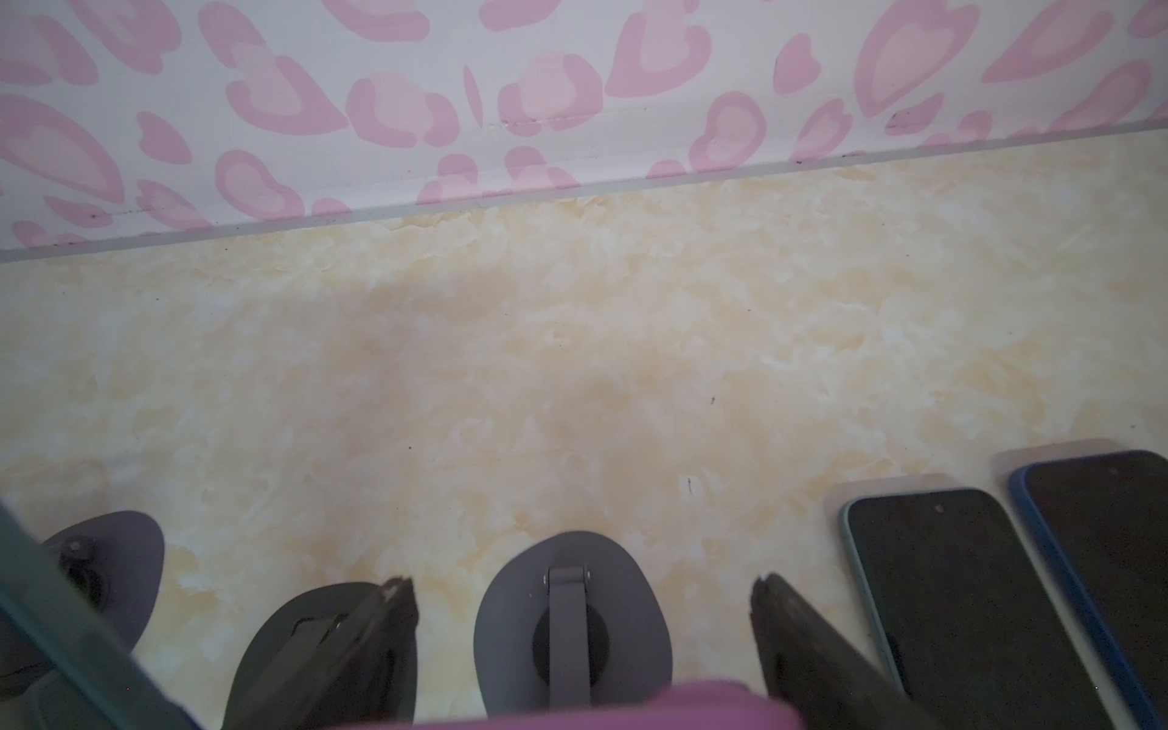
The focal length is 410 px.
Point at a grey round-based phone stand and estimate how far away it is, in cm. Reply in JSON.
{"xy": [573, 645], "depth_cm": 16.3}
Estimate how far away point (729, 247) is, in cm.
28.1
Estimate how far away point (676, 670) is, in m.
0.172
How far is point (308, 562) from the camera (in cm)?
20.2
